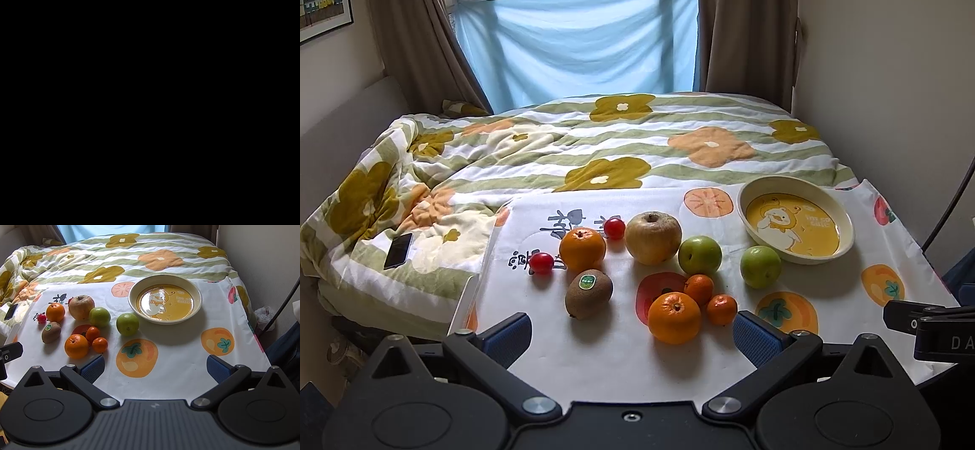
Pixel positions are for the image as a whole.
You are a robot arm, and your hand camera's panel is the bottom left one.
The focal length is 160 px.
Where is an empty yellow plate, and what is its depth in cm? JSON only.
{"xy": [197, 298], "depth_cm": 42.8}
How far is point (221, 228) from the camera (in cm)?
122.9
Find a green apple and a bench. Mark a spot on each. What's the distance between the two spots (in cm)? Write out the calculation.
Green apple: at (128, 324), depth ≈ 34.7 cm
Bench: at (173, 358), depth ≈ 33.4 cm
Offset in the image plane ≈ 12.4 cm
Depth offset = 34.7 - 33.4 = 1.3 cm
Distance = √(offset in the image plane² + depth offset²) = √(12.4² + 1.3²) = 12.5 cm
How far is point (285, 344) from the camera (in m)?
0.319
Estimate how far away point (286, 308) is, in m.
0.623
